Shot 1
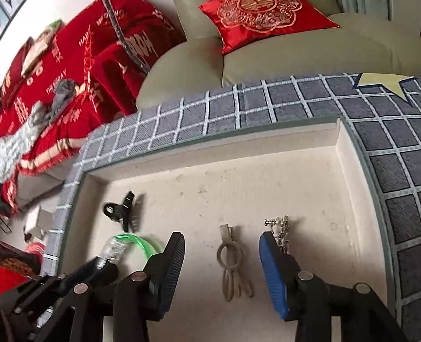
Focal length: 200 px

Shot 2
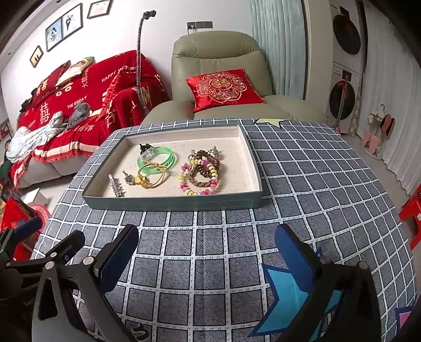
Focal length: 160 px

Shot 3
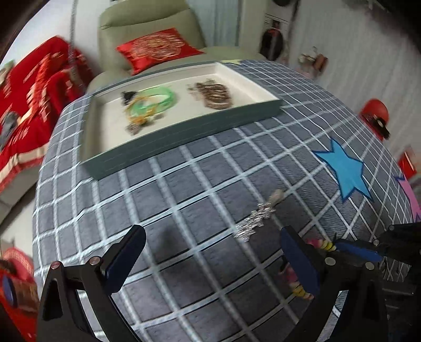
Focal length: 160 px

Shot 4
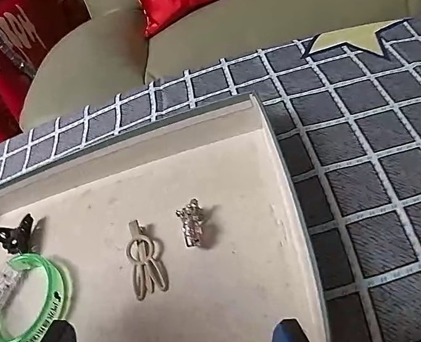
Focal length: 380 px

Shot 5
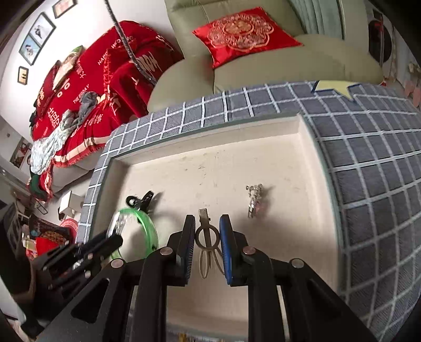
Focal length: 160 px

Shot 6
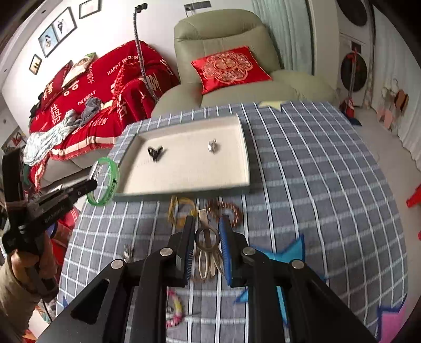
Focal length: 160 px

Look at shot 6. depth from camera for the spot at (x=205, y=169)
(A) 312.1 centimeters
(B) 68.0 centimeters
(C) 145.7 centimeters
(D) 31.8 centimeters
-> D
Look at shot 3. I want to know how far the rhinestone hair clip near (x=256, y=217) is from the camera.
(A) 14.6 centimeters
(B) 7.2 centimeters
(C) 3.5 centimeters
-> A
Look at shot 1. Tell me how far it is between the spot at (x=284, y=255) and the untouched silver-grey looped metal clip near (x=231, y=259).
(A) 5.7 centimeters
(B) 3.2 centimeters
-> A
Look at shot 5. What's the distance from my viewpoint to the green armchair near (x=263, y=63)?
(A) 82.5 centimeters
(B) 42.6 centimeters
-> B
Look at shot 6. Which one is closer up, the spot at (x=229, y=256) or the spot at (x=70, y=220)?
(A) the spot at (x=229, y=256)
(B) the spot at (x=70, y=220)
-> A
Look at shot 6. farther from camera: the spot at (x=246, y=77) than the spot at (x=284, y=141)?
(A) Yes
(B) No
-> A
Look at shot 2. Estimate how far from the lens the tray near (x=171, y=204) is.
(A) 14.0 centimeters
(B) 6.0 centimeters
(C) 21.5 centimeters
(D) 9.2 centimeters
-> C
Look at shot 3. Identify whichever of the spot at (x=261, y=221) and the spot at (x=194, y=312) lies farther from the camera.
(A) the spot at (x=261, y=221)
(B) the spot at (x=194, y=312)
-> A
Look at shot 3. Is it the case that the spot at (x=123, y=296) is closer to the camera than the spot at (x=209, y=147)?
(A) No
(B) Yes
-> B
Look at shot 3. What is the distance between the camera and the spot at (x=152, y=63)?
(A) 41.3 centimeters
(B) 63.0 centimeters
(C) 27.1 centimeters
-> B
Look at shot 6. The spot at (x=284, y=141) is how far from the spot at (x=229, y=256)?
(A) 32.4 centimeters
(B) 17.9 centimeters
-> A
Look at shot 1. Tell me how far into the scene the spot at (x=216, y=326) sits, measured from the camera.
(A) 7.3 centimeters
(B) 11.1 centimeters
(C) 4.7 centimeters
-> B
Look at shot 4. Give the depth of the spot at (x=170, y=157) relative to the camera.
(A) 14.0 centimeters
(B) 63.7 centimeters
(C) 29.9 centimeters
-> C
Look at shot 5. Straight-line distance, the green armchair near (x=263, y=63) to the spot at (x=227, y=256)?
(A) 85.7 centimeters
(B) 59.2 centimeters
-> B
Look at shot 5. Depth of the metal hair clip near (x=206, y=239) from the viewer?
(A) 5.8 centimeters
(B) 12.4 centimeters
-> B
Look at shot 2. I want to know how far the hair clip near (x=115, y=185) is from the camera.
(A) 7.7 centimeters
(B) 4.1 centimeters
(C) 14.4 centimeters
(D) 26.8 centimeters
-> D
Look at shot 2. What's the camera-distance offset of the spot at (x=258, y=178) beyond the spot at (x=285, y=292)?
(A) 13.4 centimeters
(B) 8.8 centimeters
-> B
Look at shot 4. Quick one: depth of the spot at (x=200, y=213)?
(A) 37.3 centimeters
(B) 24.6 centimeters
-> B
